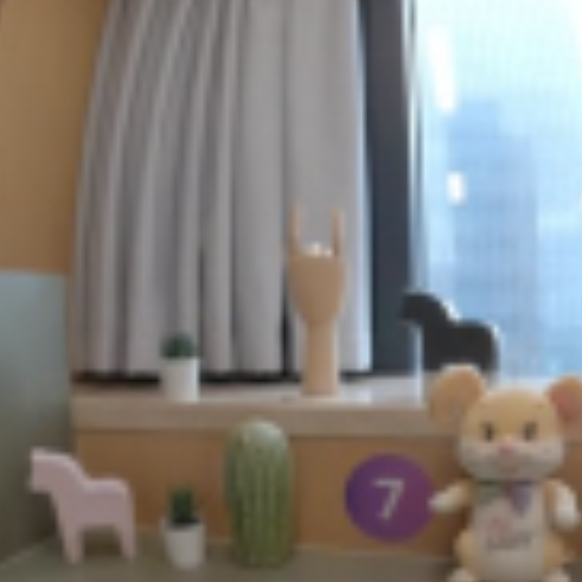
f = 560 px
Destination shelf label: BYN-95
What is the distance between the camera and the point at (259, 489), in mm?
639
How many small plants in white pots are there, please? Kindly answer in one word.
Two
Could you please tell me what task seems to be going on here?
No clear task seems to be under way, as the photo simply shows ornaments arranged on and below a windowsill.
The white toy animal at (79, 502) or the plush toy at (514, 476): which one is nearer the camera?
plush toy
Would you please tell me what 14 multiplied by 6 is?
14 multiplied by 6 is 84.
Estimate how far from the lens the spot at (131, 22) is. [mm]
1221
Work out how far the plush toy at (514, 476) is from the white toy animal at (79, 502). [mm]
544
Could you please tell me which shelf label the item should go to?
The item should go to the shelf labelled BYN-95.
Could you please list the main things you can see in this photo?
I can see a curtain, a window, a wooden hand, horse figures, potted plants, a cactus-shaped ornament, a purple disc and a mouse toy.
